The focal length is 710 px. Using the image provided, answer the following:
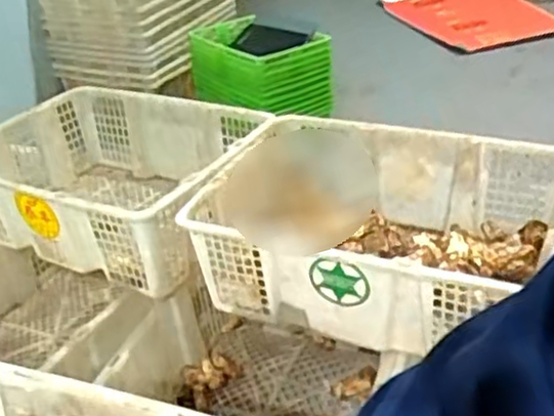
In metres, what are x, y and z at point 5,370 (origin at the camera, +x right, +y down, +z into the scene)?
(-0.239, 0.143, 0.618)

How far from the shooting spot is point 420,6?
273.4 cm

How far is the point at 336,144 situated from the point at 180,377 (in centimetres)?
43.9

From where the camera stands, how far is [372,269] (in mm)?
841

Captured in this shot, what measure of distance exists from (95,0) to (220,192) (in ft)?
3.31

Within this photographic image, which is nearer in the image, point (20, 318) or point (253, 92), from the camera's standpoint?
point (20, 318)

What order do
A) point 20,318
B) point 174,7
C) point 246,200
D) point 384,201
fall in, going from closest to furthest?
1. point 246,200
2. point 384,201
3. point 20,318
4. point 174,7

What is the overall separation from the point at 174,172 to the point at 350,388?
1.805ft

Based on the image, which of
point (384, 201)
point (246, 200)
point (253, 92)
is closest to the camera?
point (246, 200)

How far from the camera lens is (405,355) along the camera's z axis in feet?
3.02

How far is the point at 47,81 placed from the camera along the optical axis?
77.97 inches

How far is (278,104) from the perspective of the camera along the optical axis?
1734mm

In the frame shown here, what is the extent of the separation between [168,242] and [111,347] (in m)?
0.19

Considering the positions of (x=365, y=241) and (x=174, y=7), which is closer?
(x=365, y=241)

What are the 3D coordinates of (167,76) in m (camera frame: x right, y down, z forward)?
(-0.302, -0.362, 1.950)

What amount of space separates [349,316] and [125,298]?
14.36 inches

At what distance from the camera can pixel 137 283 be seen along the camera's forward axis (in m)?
1.05

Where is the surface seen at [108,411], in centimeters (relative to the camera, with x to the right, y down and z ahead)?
(-14.1, 16.9, 58.8)

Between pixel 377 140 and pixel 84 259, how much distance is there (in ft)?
1.64

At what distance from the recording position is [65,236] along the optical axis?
108.8cm

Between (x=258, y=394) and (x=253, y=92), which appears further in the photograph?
(x=253, y=92)

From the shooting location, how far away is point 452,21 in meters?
2.63

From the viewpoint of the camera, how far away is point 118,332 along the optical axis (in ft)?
3.63
